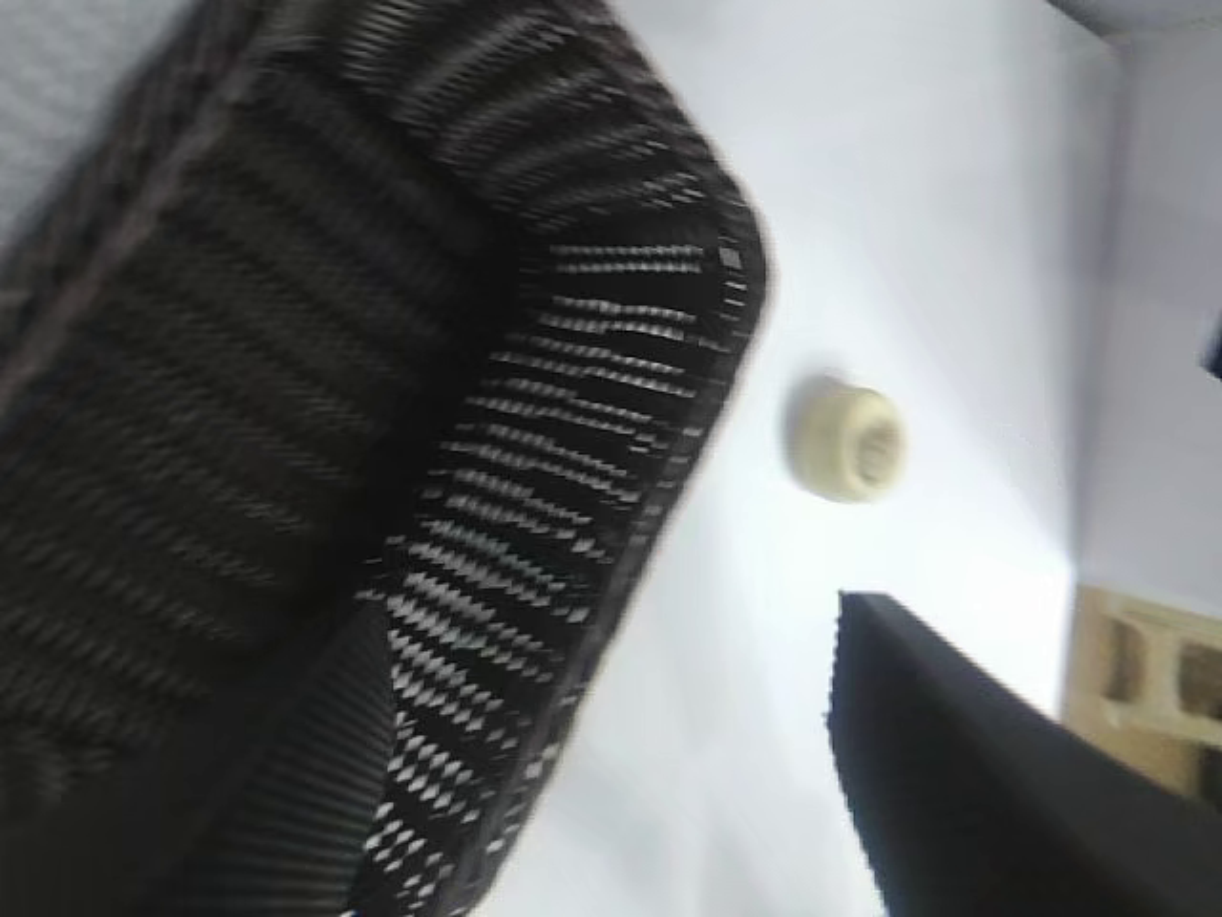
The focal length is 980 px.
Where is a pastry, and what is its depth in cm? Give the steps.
Location: (844, 436)
Edges: (850, 386), (850, 501)
Size in the image = 501 - 386 = 115 px
Physical size ≈ 6.2 cm
Depth = focal length × physical size / size in the image = 980 × 6.2 / 115 = 52.8 cm
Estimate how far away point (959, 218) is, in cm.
61.1
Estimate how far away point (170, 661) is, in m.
0.323
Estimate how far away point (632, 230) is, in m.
0.374
